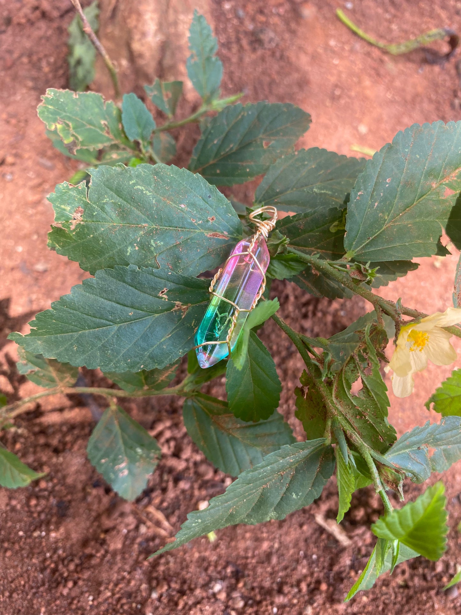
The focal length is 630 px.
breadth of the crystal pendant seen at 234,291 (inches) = 0.4
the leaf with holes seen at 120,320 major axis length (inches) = 2.2
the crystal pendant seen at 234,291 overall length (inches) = 1.6
